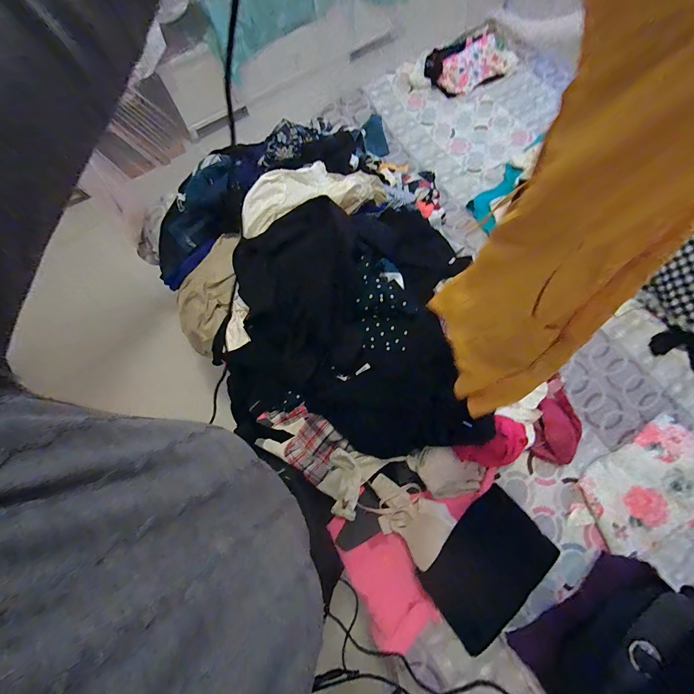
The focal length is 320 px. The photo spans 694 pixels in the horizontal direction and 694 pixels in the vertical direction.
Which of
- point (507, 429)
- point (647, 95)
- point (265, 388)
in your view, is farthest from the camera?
point (265, 388)

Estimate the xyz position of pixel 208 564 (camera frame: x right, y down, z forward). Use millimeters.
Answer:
(-85, 134, 197)

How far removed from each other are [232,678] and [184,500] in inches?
3.78

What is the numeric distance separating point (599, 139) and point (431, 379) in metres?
0.582

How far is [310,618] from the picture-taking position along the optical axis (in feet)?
0.718

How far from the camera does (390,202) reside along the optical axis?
41.36 inches

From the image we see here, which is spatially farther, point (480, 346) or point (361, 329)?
point (361, 329)

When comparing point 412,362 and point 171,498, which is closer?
point 171,498

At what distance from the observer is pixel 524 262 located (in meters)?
0.493

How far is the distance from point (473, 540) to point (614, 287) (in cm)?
70.4

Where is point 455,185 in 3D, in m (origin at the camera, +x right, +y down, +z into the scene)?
(0.404, -0.598, 1.190)

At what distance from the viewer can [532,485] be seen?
0.819 metres

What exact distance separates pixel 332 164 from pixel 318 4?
4.470 ft

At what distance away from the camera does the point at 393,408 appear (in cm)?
84.8

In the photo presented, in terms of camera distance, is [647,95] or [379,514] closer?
[647,95]

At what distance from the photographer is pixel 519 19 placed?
1389 mm

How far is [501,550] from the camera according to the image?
782mm

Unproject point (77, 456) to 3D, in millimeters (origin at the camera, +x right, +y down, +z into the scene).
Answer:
(-151, 61, 179)

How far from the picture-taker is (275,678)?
186 millimetres

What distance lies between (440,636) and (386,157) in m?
1.476

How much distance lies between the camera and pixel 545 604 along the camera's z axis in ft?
2.375

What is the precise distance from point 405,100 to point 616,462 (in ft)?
4.838

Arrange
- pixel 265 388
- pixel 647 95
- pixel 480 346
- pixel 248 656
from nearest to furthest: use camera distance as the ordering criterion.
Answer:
1. pixel 248 656
2. pixel 647 95
3. pixel 480 346
4. pixel 265 388
